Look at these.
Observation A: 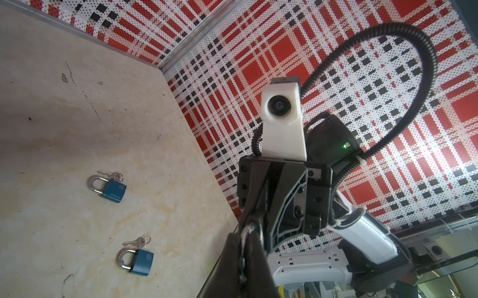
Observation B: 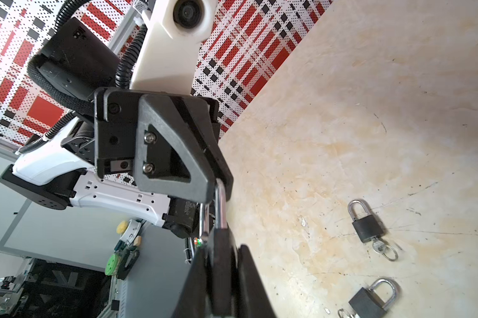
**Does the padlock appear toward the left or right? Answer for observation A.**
left

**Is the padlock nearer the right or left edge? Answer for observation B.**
right

